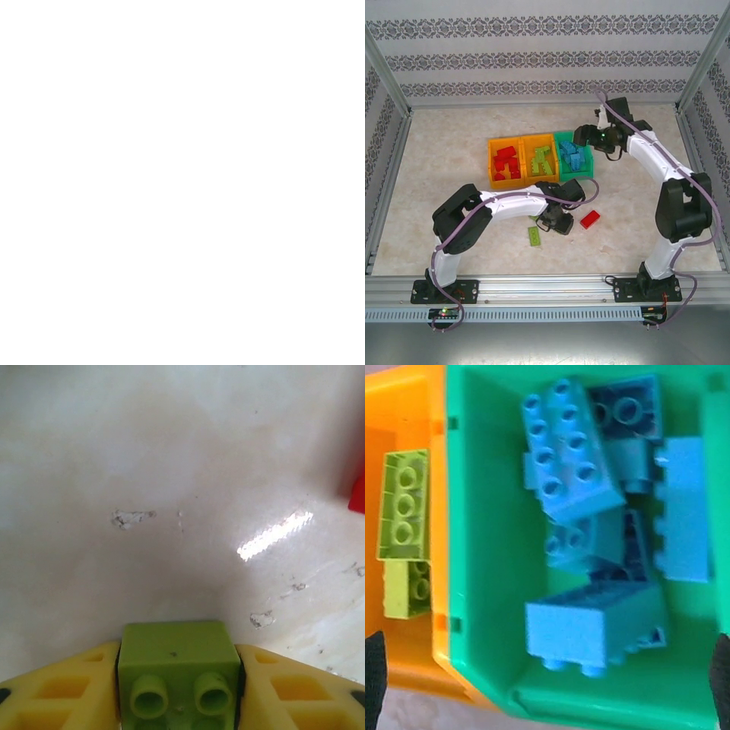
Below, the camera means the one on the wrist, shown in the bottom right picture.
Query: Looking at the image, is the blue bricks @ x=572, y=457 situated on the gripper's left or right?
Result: Right.
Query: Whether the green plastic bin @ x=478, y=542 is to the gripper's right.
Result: No.
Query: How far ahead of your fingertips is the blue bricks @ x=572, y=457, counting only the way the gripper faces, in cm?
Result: 11.4cm.
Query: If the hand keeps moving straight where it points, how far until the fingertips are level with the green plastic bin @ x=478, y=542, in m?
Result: 0.103m.
